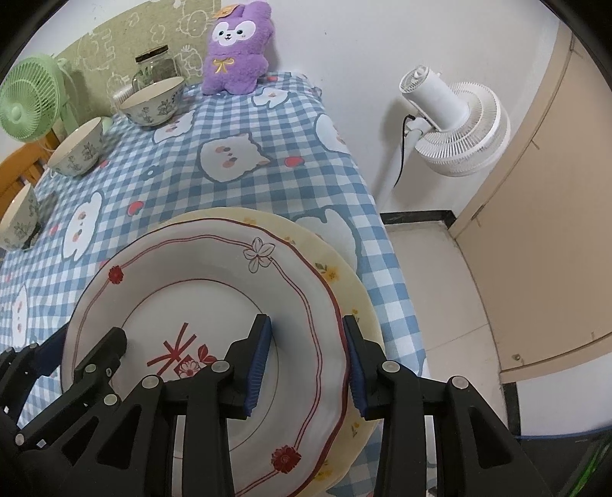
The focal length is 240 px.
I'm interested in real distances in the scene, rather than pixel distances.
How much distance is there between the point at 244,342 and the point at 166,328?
72mm

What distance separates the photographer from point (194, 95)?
36.7cm

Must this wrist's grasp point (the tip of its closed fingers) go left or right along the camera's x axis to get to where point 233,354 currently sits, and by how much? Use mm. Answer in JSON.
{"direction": "left", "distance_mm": 29}

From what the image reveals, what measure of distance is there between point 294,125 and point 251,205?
163 millimetres

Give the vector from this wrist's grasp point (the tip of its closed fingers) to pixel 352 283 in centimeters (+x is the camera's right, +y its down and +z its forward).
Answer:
(2.8, -2.4, 1.0)

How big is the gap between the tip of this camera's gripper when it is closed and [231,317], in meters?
0.044

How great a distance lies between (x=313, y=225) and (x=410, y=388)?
16.4 cm

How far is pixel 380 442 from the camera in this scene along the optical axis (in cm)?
12.5

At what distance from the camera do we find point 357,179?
0.243 meters

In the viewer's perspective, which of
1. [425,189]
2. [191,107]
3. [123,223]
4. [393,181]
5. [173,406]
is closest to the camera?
[173,406]

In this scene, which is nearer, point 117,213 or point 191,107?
point 117,213

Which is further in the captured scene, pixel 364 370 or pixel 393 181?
pixel 393 181

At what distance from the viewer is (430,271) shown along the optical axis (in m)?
1.020

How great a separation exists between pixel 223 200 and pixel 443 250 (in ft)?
3.877

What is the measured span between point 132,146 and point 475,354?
1373mm

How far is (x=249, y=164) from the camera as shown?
0.248m

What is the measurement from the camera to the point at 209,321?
0.130m

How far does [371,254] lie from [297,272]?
100mm

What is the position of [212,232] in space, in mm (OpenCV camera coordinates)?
(-57, -19, 137)

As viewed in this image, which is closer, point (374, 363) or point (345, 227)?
point (374, 363)

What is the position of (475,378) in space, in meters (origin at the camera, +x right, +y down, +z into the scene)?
(0.787, 0.536, 0.775)

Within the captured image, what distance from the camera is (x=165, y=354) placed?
0.118m

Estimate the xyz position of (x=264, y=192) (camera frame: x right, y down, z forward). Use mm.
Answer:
(-40, -70, 226)

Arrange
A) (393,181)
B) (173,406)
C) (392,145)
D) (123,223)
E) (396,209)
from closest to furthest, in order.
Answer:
(173,406) → (123,223) → (393,181) → (392,145) → (396,209)

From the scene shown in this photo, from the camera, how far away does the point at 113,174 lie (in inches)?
9.72

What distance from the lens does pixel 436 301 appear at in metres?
0.952

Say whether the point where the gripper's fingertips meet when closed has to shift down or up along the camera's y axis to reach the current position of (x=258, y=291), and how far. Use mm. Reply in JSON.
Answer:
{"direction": "up", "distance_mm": 20}
